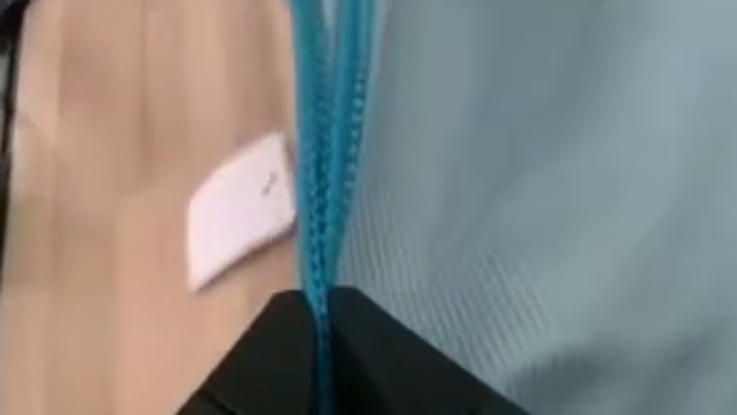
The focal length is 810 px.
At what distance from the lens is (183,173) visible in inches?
11.17

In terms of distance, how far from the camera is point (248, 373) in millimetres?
78

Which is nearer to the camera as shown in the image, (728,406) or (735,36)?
(728,406)

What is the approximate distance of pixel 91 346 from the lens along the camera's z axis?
0.287m

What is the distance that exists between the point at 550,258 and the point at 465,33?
63 millimetres

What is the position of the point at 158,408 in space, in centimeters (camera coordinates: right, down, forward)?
(-6.7, 6.4, 25.0)

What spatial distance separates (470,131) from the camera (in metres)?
0.192

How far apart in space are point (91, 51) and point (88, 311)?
0.135 meters

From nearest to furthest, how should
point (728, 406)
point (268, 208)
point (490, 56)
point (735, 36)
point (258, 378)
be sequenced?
point (258, 378) → point (728, 406) → point (735, 36) → point (490, 56) → point (268, 208)

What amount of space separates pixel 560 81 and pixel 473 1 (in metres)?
0.034

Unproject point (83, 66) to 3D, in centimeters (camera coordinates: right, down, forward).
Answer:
(-13.5, -6.7, 36.7)

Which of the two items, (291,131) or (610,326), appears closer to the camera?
(610,326)

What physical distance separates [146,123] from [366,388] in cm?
25.2

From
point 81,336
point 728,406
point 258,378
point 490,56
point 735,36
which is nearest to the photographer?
point 258,378

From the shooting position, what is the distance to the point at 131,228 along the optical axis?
0.967 feet

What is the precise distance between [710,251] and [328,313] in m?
0.090

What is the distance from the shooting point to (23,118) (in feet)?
1.299

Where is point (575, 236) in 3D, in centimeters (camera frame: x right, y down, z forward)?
(4.1, 0.6, 17.2)

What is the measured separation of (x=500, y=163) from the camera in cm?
18.8

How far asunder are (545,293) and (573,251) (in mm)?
10

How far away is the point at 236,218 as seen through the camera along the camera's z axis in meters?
0.255

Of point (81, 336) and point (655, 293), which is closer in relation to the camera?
point (655, 293)

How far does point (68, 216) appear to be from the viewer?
0.330 meters
